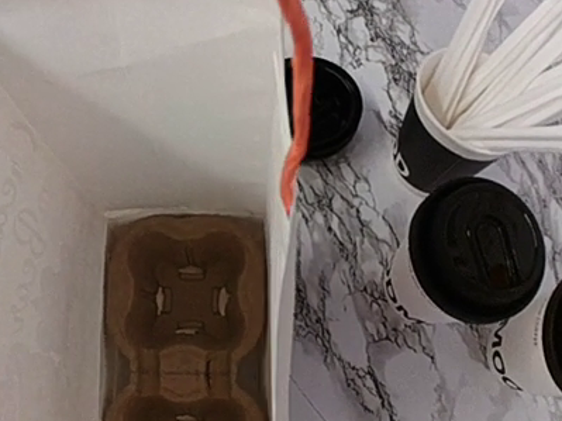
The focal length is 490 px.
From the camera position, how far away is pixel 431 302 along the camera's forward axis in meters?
0.268

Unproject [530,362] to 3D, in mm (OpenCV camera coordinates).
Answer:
(164, 96, 278)

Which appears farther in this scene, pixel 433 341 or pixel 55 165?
pixel 433 341

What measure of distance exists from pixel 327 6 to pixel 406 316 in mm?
314

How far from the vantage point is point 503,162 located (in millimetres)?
420

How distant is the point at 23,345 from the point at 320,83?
30.1 centimetres

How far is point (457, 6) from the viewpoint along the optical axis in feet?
1.597

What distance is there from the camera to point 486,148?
292 mm

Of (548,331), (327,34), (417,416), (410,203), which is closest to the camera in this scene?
(548,331)

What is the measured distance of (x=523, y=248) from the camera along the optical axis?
25.8 cm

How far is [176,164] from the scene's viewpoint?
271mm

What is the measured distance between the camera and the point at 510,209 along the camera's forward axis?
10.51 inches

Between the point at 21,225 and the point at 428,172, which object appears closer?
the point at 21,225

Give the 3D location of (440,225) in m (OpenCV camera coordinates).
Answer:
(0.089, 0.008, 0.261)

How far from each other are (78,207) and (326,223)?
191 mm

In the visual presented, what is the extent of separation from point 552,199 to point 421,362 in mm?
206

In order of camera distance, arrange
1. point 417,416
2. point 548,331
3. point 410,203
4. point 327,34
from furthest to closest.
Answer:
point 327,34 → point 410,203 → point 417,416 → point 548,331

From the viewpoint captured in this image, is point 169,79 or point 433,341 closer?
point 169,79

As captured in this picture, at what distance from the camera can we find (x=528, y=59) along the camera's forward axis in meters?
0.284

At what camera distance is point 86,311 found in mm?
283

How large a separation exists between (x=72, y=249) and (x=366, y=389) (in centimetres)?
22.9

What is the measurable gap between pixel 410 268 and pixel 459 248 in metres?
0.037

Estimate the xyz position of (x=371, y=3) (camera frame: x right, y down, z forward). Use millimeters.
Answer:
(94, -217, 474)
